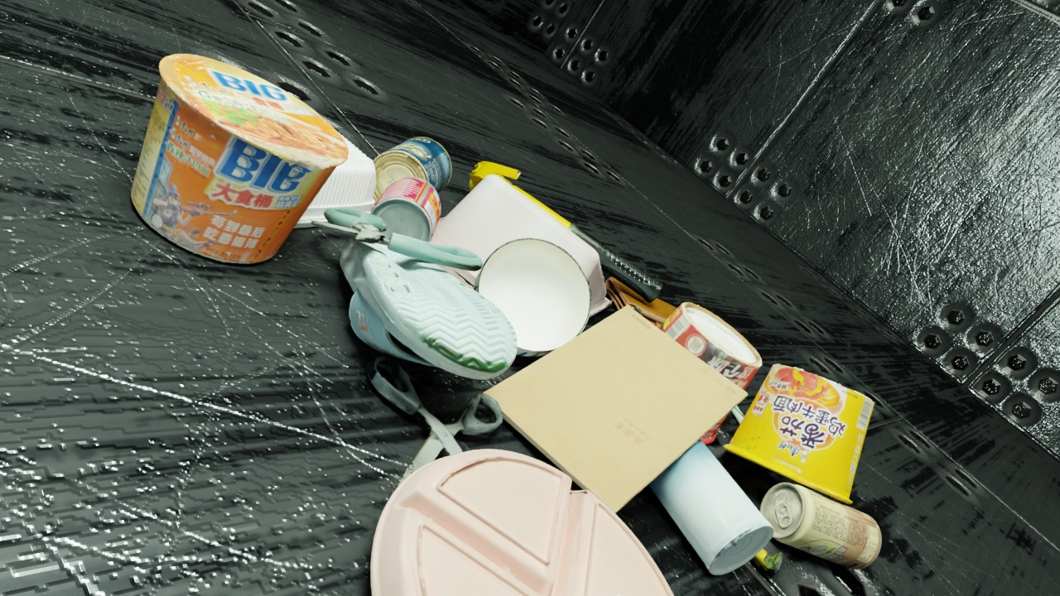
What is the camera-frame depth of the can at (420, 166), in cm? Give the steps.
Edges: (374, 169), (452, 169)
Real size across the line of sight ≈ 9.1 cm
Size in pixels = 452 - 374 = 78 px
Focal length ≈ 760 px
Depth = focal length · real size / size in pixels = 760 · 9.1 / 78 = 88.7 cm
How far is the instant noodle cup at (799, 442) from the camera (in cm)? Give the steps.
Edges: (724, 446), (851, 502)
Real size across the line of sight ≈ 14.8 cm
Size in pixels = √((851 - 724)² + (502 - 446)²) = 139 px
Depth = focal length · real size / size in pixels = 760 · 14.8 / 139 = 80.9 cm
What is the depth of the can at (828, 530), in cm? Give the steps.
Edges: (761, 502), (880, 549)
Real size across the line of sight ≈ 12.8 cm
Size in pixels = √((880 - 761)² + (549 - 502)²) = 128 px
Depth = focal length · real size / size in pixels = 760 · 12.8 / 128 = 76.0 cm
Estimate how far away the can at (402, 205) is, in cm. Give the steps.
Edges: (371, 210), (440, 210)
Real size across the line of sight ≈ 7.3 cm
Size in pixels = 440 - 371 = 69 px
Depth = focal length · real size / size in pixels = 760 · 7.3 / 69 = 80.4 cm
